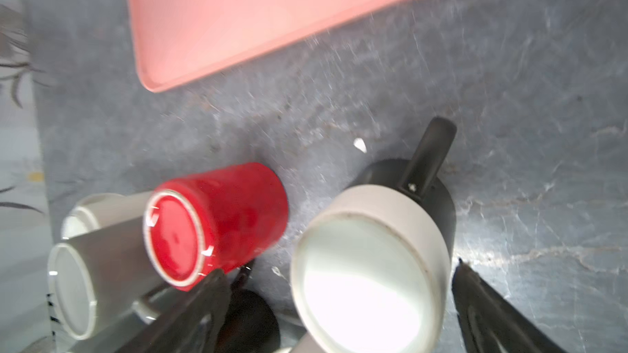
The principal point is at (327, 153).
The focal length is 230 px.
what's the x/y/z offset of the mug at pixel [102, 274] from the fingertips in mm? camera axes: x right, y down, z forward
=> (-185, 41, 88)
